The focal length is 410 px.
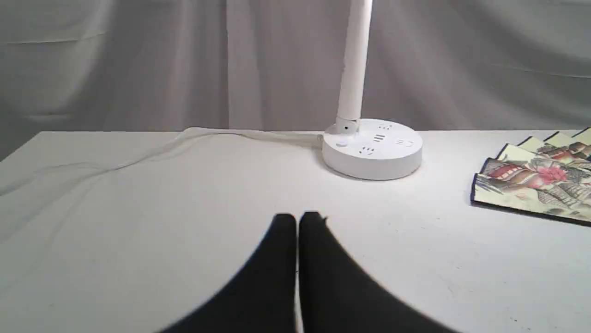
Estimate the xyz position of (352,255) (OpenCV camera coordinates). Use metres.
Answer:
(0.063, 0.115, 0.424)

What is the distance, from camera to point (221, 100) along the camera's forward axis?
1.44 m

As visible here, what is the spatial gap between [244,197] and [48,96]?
1333mm

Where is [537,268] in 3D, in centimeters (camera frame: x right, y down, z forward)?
(23.8, 12.1, 40.4)

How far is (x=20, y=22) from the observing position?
4.744ft

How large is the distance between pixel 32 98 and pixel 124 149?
1.16 m

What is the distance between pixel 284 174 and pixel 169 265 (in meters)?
0.21

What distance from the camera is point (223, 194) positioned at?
53.1 cm

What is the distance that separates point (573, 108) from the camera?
1508mm

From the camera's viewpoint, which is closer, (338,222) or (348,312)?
(348,312)

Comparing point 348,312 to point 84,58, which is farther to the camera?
point 84,58

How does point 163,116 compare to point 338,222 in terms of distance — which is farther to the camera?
point 163,116

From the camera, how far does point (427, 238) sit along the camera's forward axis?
0.45 metres

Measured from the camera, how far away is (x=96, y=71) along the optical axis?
1.47 metres

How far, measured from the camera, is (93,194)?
0.53 m

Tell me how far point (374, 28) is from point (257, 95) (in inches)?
18.60

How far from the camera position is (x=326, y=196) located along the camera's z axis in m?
0.52
